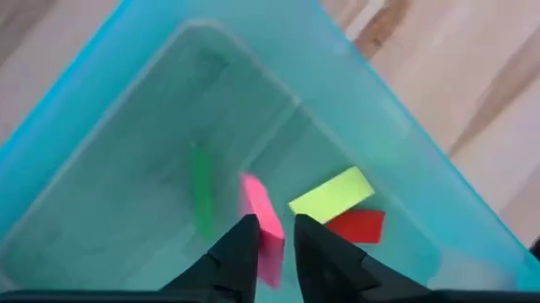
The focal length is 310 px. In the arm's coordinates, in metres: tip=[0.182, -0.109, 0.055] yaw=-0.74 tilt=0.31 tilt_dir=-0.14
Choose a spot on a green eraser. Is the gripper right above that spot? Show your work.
Green eraser: at (202, 189)
Where the gripper would land: (237, 187)
Gap right in the picture ≈ -0.019 m
Gap up in the picture ≈ 0.000 m
Picture right, in the arm's axes = (cos(yaw), sin(yaw)) = (cos(-0.74), sin(-0.74)) = (0.738, -0.674)
Picture up, in the arm's axes = (-sin(yaw), cos(yaw)) = (0.674, 0.738)
Move = gap right × picture right + gap up × picture up = -0.019 × (0.738, -0.674) + 0.000 × (0.674, 0.738) = (-0.014, 0.013) m
Goal = tip + move = (0.182, -0.109) + (-0.014, 0.013) = (0.168, -0.096) m
Length of the move = √((-0.014)² + 0.013²) = 0.019 m
Lined up (within 0.02 m)? 0.019 < 0.02, so yes
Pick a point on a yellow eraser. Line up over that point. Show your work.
Yellow eraser: at (332, 192)
Where the gripper would land: (237, 187)
Gap right in the picture ≈ 0.055 m
Gap up in the picture ≈ -0.004 m
Picture right, in the arm's axes = (cos(yaw), sin(yaw)) = (cos(-0.74), sin(-0.74)) = (0.738, -0.674)
Picture up, in the arm's axes = (-sin(yaw), cos(yaw)) = (0.674, 0.738)
Move = gap right × picture right + gap up × picture up = 0.055 × (0.738, -0.674) + (-0.004) × (0.674, 0.738) = (0.038, -0.040) m
Goal = tip + move = (0.182, -0.109) + (0.038, -0.040) = (0.220, -0.149) m
Length of the move = √(0.038² + (-0.040)²) = 0.055 m
Lined up before the move (within 0.02 m)? 0.055 ≥ 0.02, so no
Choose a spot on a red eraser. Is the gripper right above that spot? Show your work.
Red eraser: at (356, 226)
Where the gripper would land: (237, 187)
Gap right in the picture ≈ 0.077 m
Gap up in the picture ≈ -0.028 m
Picture right, in the arm's axes = (cos(yaw), sin(yaw)) = (cos(-0.74), sin(-0.74)) = (0.738, -0.674)
Picture up, in the arm's axes = (-sin(yaw), cos(yaw)) = (0.674, 0.738)
Move = gap right × picture right + gap up × picture up = 0.077 × (0.738, -0.674) + (-0.028) × (0.674, 0.738) = (0.038, -0.073) m
Goal = tip + move = (0.182, -0.109) + (0.038, -0.073) = (0.220, -0.182) m
Length of the move = √(0.038² + (-0.073)²) = 0.082 m
Lined up (within 0.02 m)? 0.082 ≥ 0.02, so no
